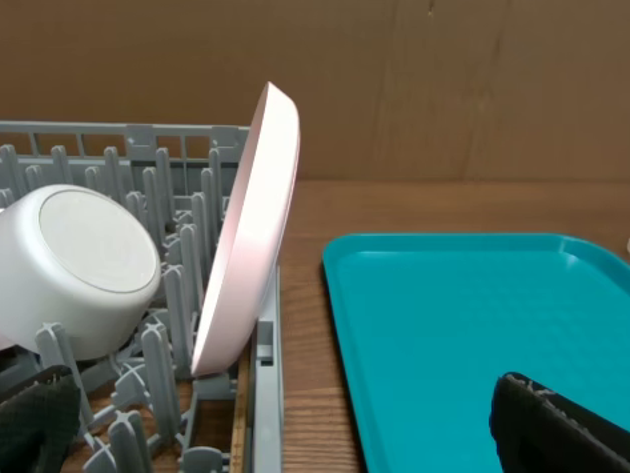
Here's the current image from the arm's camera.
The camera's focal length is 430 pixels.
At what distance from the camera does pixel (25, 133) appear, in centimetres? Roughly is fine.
roughly 45 centimetres
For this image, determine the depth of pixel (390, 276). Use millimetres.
roughly 422 millimetres
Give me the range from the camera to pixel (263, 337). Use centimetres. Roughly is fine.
roughly 21 centimetres
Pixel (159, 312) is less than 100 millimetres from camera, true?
no
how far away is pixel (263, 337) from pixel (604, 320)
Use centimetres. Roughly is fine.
roughly 33 centimetres
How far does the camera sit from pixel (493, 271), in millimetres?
roughly 445 millimetres
